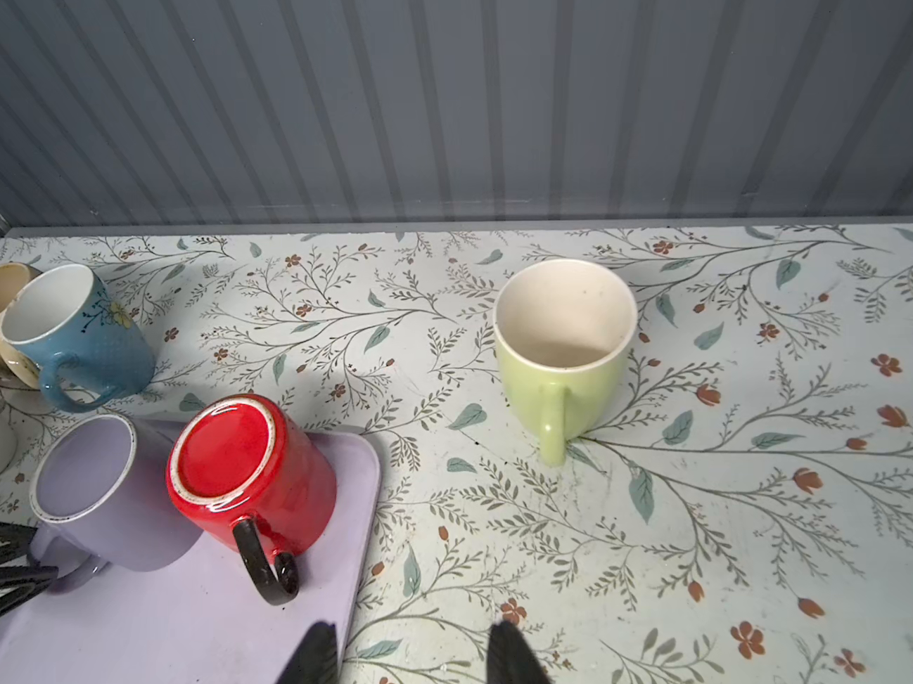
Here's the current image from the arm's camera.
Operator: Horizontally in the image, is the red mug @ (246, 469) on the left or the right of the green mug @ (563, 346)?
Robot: left
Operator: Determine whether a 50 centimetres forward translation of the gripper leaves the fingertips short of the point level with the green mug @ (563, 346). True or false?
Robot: false
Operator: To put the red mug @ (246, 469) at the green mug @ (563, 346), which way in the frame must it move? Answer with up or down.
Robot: up
